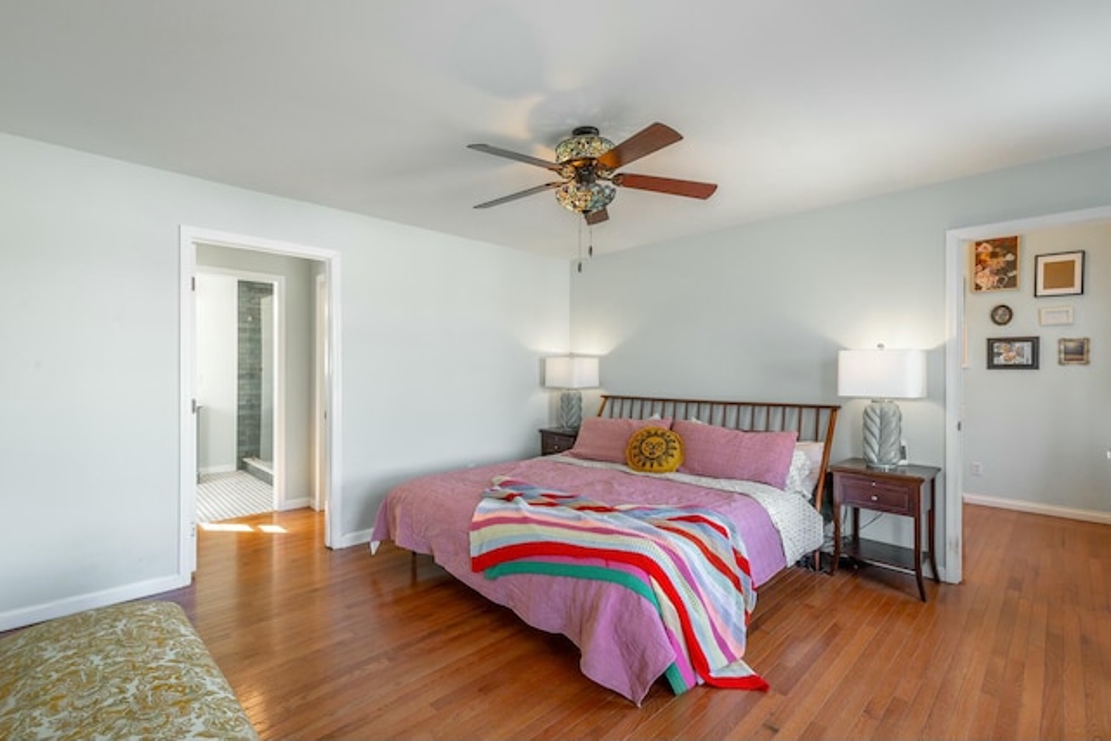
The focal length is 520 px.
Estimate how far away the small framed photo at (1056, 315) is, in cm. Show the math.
Opposite edges: (1038, 316), (1074, 315)
Physical size ~ 31.5 cm
Size in the image = sqrt((1074 - 1038)**2 + (316 - 315)**2) = 36 px
Distance = focal length * physical size / size in the image = 520 * 31.5 / 36 = 455.0 cm
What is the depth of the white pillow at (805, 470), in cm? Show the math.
Opposite edges: (820, 442), (806, 498)
Physical size ~ 38.8 cm
Size in the image = sqrt((820 - 806)**2 + (498 - 442)**2) = 58 px
Distance = focal length * physical size / size in the image = 520 * 38.8 / 58 = 347.9 cm
